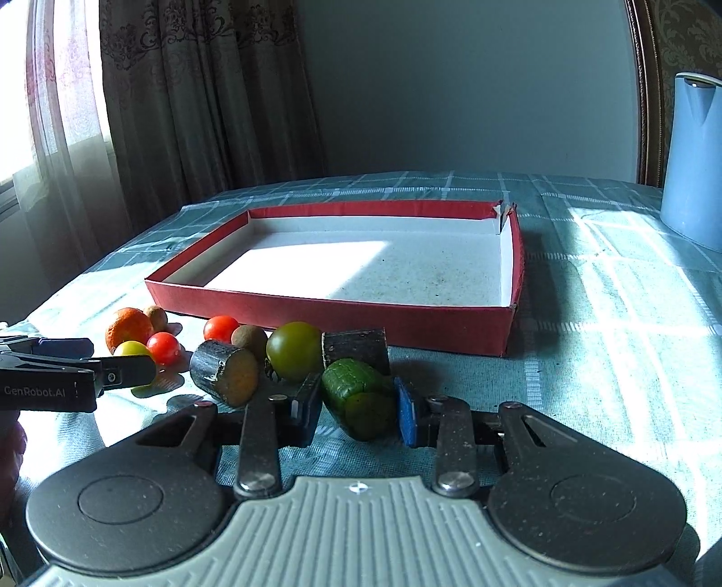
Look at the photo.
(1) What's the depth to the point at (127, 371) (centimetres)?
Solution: 16 centimetres from the camera.
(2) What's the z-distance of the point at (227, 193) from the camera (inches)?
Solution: It's about 29 inches away.
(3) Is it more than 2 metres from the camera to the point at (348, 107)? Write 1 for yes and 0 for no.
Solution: 0
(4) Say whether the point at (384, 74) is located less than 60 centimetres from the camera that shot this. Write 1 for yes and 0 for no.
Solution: 0
